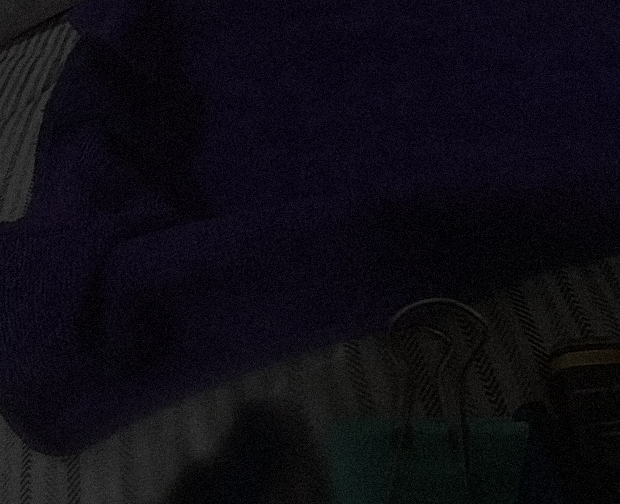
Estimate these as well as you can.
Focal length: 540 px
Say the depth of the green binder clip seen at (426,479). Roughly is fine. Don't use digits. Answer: ten centimetres
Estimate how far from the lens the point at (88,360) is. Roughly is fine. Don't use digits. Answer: eleven centimetres
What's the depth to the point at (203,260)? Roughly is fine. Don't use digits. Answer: twelve centimetres
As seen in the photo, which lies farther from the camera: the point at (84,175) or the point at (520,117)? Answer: the point at (520,117)
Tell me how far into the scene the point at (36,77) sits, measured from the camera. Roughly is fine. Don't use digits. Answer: twenty-five centimetres
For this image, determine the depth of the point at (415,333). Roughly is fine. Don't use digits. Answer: fourteen centimetres
